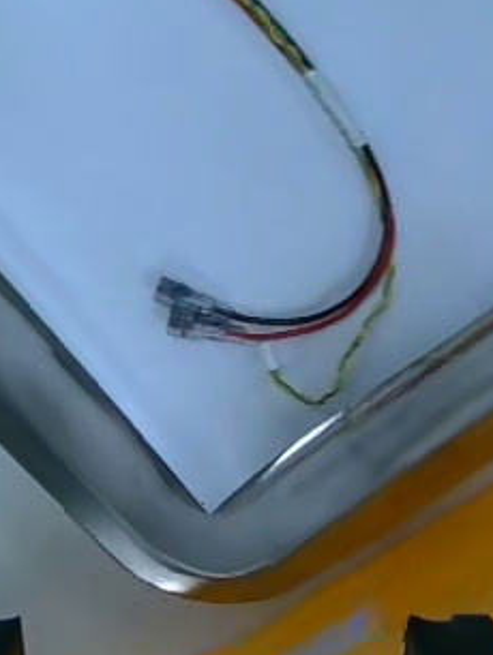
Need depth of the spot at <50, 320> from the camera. Roughly 25.0 centimeters.
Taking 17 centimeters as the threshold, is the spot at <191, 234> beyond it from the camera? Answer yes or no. Yes
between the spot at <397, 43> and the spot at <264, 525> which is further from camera The spot at <264, 525>, by depth.
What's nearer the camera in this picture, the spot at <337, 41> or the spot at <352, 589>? The nearer one is the spot at <337, 41>.
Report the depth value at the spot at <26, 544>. Close to 28.4 centimeters.
